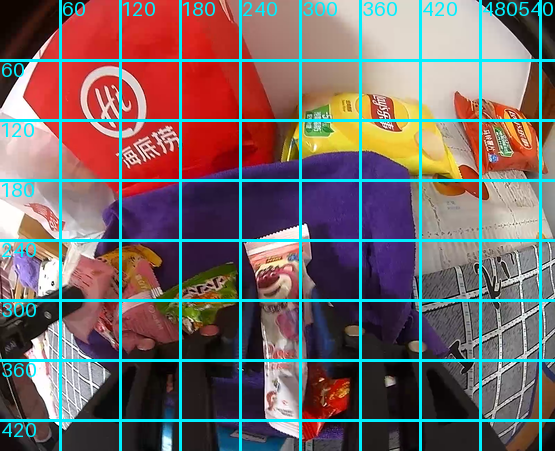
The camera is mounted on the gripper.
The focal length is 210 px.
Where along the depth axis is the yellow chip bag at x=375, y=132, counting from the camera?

~17cm.

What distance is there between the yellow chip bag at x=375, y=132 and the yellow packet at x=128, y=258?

~28cm.

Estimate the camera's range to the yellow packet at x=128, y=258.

~18cm.

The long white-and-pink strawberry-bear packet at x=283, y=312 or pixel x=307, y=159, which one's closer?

The long white-and-pink strawberry-bear packet at x=283, y=312.

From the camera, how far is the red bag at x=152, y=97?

~12cm.

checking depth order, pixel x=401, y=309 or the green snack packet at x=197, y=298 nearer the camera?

Pixel x=401, y=309.

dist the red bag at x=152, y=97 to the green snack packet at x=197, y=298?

~16cm.

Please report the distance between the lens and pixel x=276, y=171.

~18cm.

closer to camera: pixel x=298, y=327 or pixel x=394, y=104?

Pixel x=298, y=327.

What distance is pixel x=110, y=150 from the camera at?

~16cm.

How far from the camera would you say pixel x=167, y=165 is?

~19cm.

